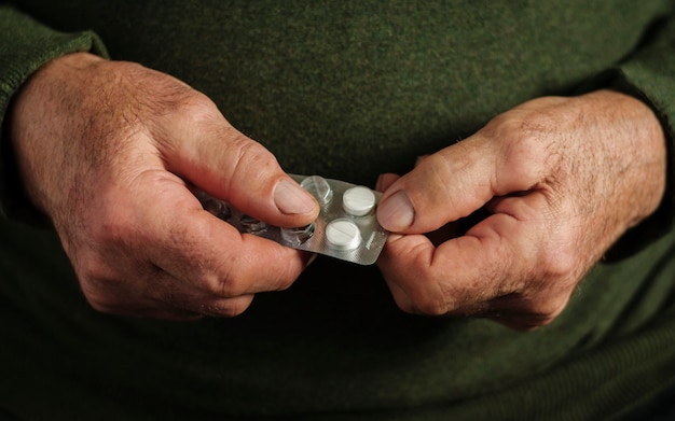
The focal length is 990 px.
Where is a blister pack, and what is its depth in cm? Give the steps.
Position in the image: (328, 228)
Opposite edges: (203, 205), (386, 233)
Span in pixels = √((386 - 203)² + (233 - 205)²) = 185 px
Real span ≈ 7.2 cm
Depth = focal length × real span / span in pixels = 990 × 7.2 / 185 = 38.5 cm
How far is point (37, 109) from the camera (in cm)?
40.6
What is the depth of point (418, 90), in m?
0.42
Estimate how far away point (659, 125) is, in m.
0.43
